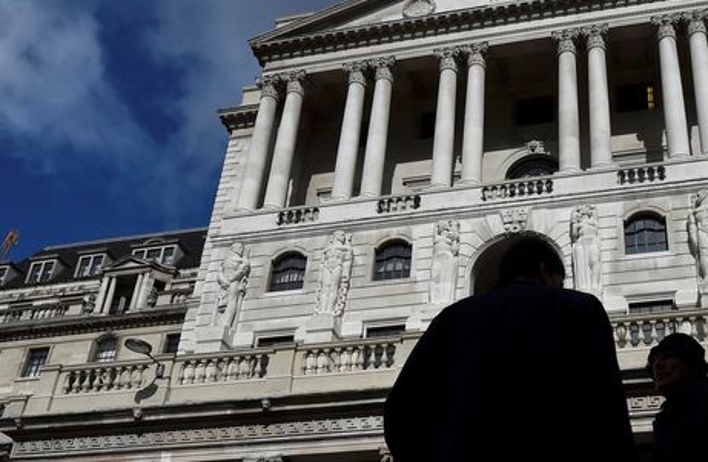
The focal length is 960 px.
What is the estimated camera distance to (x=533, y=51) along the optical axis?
37.2 m

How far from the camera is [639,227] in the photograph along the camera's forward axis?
30098 mm

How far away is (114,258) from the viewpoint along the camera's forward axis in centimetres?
6391

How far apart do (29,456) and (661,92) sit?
82.6ft

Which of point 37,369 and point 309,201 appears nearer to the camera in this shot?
point 309,201

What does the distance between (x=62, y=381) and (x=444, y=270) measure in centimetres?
1206

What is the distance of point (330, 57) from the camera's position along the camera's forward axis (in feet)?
129

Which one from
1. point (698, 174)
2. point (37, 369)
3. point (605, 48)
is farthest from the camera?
point (37, 369)

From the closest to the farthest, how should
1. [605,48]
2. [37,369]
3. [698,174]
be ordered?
[698,174] → [605,48] → [37,369]

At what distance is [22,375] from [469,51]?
30429 mm

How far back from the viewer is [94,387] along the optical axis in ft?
91.8

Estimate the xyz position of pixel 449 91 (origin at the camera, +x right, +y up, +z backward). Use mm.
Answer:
(3589, 5267, -36131)

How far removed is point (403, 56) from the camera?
125 feet

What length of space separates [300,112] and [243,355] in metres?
14.6

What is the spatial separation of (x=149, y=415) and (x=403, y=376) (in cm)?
2126

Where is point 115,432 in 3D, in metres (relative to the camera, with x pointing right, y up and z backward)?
(-6.44, -5.45, -26.15)

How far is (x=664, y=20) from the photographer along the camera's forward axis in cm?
3482

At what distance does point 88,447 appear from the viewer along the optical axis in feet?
85.8

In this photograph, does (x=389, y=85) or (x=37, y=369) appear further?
(x=37, y=369)

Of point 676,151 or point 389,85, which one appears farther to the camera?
point 389,85

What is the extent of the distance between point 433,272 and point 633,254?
6.22m

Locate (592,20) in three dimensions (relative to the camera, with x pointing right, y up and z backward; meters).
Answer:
(8.94, 7.90, -35.88)

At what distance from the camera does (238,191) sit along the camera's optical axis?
1478 inches
